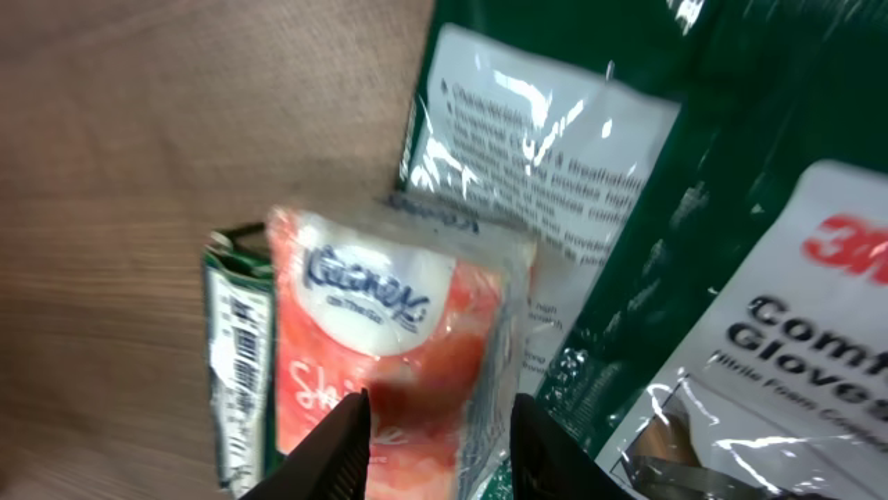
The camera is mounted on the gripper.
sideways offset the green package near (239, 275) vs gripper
Left by 2.1 in.
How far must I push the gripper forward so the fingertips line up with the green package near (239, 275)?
1.3 in.
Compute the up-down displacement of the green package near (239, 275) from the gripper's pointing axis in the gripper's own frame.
Up by 0.6 in.
